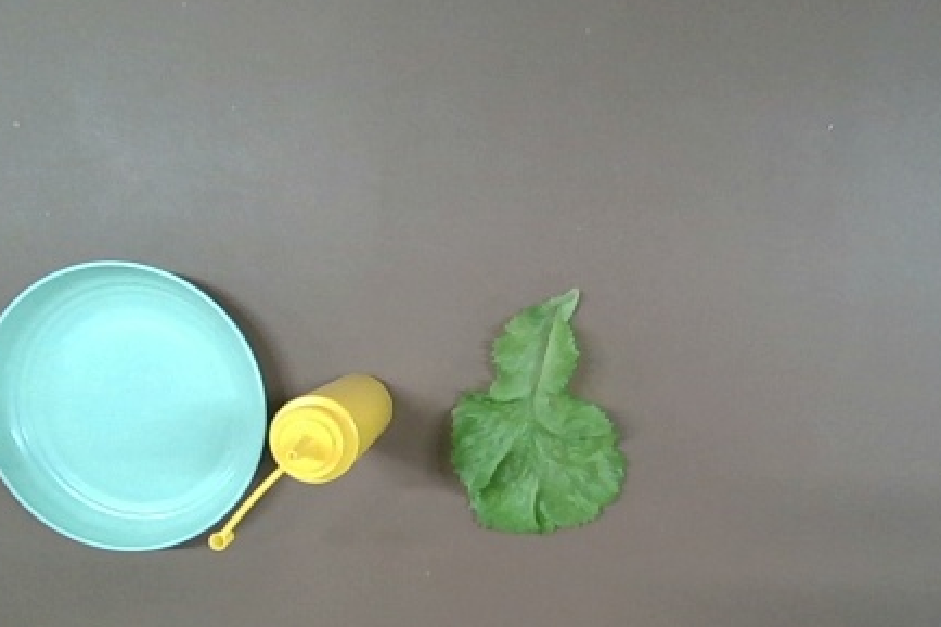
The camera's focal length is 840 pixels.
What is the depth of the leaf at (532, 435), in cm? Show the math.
Physical size ≈ 14.2 cm
Opposite edges: (503, 333), (559, 529)
Size in pixels = √((559 − 503)² + (529 − 333)²) = 204 px
Distance = focal length × physical size / size in pixels = 840 × 14.2 / 204 = 58.5 cm
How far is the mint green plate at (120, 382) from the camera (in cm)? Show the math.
Physical size ≈ 19.7 cm
Opposite edges: (121, 263), (121, 549)
Size in pixels = 549 − 263 = 286 px
Distance = focal length × physical size / size in pixels = 840 × 19.7 / 286 = 57.9 cm
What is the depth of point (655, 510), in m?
0.594
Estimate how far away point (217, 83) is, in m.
0.556
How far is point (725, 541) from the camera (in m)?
0.596
